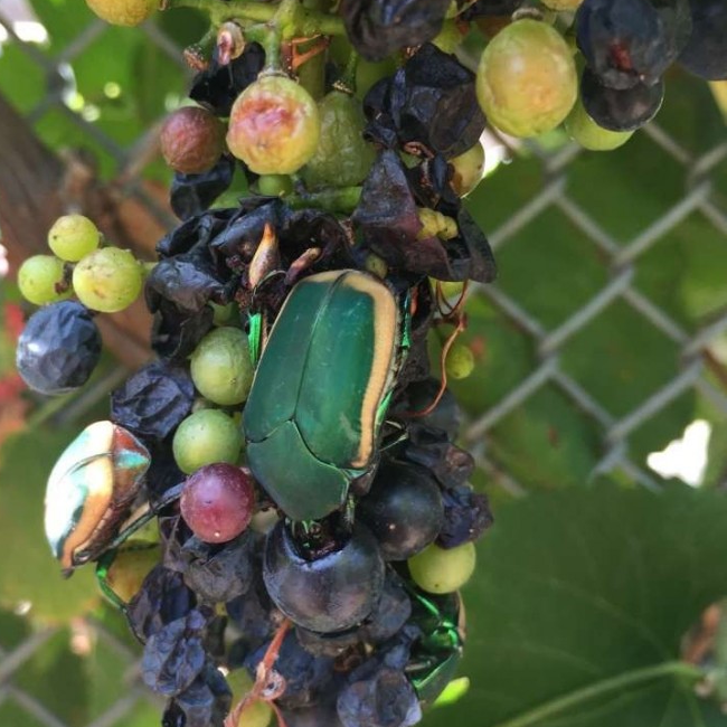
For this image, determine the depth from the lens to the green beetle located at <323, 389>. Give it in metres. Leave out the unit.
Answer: 0.173
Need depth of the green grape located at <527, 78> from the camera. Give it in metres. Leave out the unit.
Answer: 0.172
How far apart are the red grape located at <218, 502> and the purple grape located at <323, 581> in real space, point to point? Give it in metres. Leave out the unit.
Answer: 0.014
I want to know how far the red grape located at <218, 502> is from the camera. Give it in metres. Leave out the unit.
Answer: 0.182
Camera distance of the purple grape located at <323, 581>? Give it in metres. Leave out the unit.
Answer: 0.183
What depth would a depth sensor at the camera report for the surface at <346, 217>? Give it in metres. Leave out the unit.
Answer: 0.189
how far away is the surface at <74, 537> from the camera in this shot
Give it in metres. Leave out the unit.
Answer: 0.193
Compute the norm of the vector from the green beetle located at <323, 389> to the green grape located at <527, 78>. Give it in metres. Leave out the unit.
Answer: 0.038
